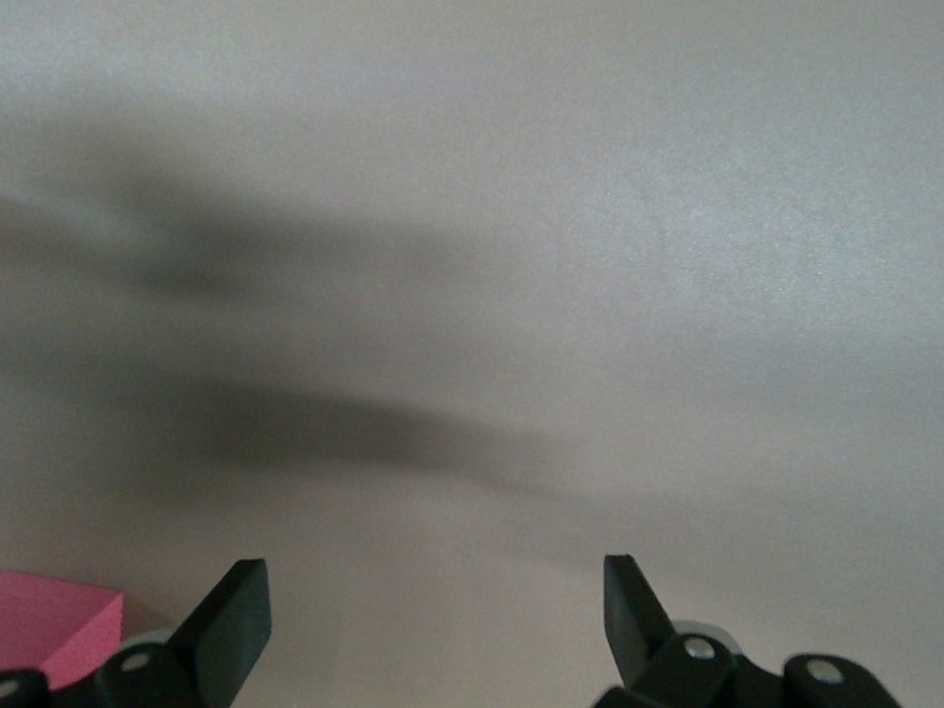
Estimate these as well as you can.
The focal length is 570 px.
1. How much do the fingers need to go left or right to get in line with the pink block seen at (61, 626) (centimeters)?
17.1 centimeters left.
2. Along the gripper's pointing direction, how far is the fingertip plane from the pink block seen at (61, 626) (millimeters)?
80 millimeters.
